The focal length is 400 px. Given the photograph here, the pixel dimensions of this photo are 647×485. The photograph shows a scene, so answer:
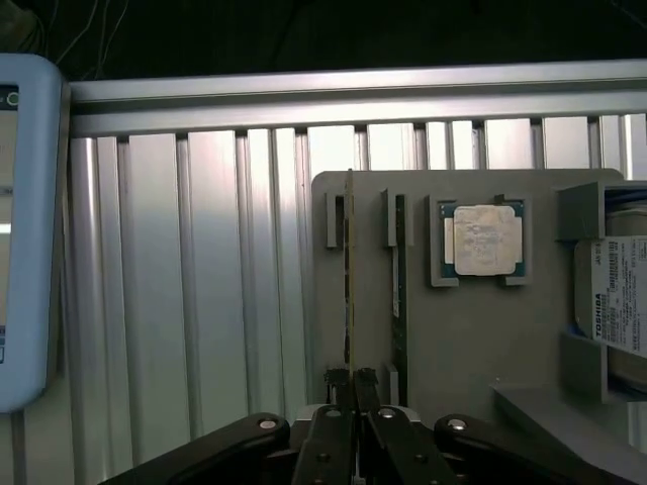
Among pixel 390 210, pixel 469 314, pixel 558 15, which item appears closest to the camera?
pixel 390 210

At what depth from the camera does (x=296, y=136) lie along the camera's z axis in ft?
0.89

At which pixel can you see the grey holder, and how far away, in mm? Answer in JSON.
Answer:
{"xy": [475, 344], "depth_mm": 259}

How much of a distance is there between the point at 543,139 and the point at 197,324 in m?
0.26

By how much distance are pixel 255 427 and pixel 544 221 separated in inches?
9.40

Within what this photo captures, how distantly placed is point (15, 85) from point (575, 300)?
368 mm

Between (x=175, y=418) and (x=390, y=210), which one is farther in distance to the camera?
(x=175, y=418)

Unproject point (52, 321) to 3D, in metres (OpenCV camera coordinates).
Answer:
(-0.163, 0.045, 0.238)

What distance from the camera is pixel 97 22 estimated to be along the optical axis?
3.629 ft

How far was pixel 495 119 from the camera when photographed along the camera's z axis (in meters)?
0.27

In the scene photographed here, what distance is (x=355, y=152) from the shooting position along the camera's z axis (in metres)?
0.27

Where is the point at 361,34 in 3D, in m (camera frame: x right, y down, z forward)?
(0.107, -0.582, 1.081)

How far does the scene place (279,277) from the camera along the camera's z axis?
26.6 cm

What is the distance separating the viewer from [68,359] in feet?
0.87

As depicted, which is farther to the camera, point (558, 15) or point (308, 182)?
point (558, 15)

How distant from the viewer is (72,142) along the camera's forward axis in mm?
263

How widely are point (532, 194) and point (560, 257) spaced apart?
0.148ft

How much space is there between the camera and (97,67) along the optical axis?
109.6 cm
